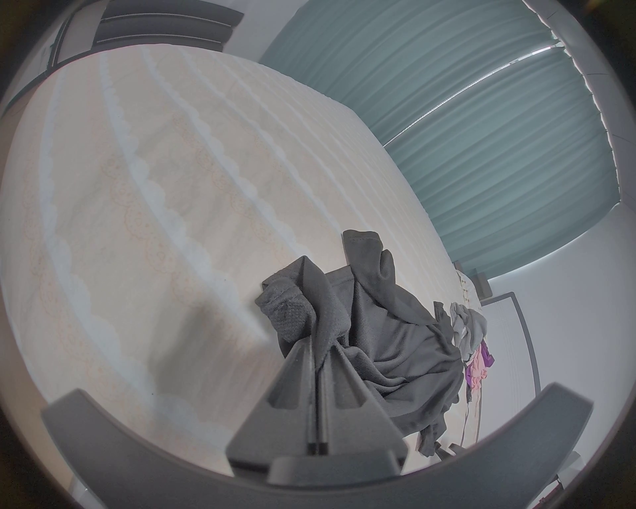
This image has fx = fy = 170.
Q: How far apart are pixel x=401, y=212 and pixel x=417, y=236 in real space, point to point?
A: about 111 mm
Q: Give me the direct distance from pixel x=201, y=253 to pixel x=243, y=242.
A: about 33 mm
Q: how far is it pixel x=370, y=140 to pixel x=193, y=118
A: about 860 mm
Q: quick check: pixel x=401, y=212 or pixel x=201, y=253 closer to cam?
A: pixel x=201, y=253
Q: Which is further into the scene, pixel x=370, y=140 or pixel x=243, y=242?
A: pixel x=370, y=140
